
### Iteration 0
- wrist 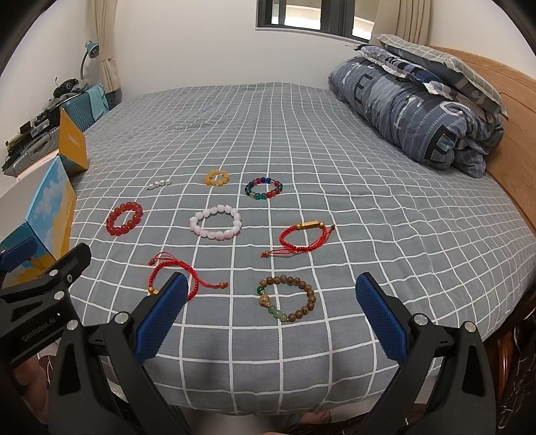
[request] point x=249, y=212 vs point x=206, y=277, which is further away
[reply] point x=249, y=212
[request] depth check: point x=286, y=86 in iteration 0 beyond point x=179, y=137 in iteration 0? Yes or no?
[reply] Yes.

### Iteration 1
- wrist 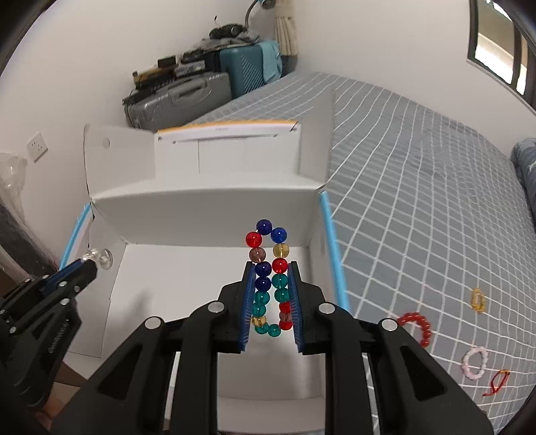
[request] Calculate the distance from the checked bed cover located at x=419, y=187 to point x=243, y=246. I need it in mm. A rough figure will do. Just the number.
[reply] 451
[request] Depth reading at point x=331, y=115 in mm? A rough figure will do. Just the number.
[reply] 203
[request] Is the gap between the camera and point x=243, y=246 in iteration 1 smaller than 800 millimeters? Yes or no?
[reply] Yes.
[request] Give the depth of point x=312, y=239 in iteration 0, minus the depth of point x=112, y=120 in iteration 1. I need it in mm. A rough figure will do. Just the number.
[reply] -332

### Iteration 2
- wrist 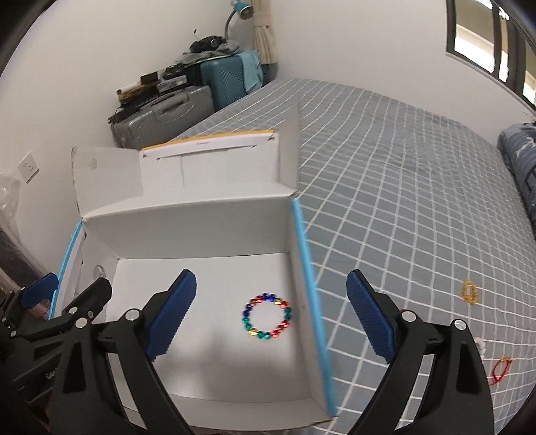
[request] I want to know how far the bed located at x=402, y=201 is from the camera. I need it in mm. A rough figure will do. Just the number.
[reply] 411

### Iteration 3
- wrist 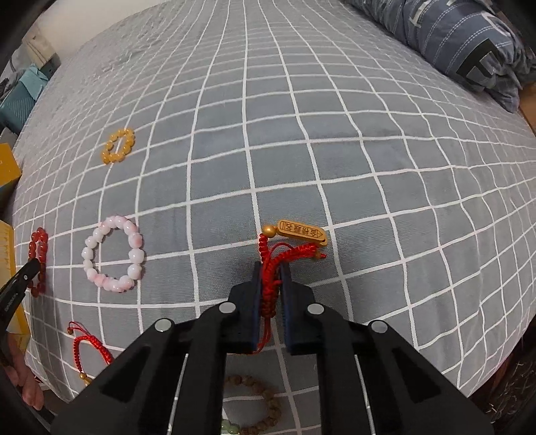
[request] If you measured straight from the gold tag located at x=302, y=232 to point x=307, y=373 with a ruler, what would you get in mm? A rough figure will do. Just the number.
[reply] 92
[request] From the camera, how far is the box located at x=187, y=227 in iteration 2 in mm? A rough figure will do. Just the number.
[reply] 262
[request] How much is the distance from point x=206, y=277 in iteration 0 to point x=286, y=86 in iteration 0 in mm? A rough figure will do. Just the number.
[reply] 1145
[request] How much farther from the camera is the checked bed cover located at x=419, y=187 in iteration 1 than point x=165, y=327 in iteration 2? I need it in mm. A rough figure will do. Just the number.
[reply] 357
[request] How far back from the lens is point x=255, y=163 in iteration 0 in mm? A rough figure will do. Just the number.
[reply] 429
